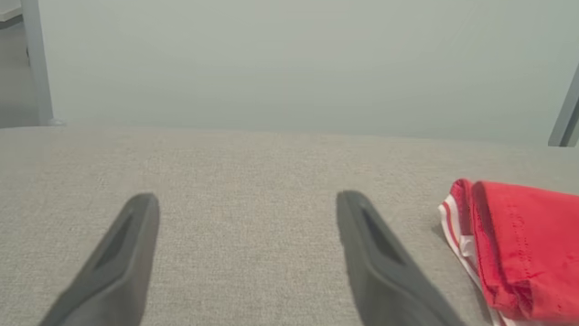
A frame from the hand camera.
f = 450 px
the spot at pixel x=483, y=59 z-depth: 83.6 centimeters
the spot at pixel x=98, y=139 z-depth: 46.8 centimeters
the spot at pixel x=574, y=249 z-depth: 28.7 centimeters
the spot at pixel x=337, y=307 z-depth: 27.2 centimeters
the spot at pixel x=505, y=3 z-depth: 79.5 centimeters
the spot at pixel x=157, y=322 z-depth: 24.6 centimeters
